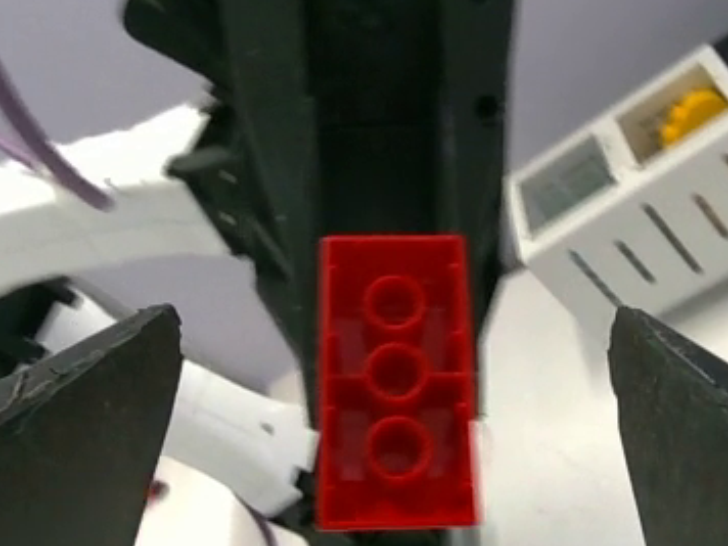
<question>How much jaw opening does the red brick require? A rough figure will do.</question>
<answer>33 mm</answer>
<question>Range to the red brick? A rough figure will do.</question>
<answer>175 mm</answer>
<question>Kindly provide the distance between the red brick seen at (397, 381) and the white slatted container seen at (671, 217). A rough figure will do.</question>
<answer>424 mm</answer>
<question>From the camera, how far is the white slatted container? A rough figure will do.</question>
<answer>557 mm</answer>
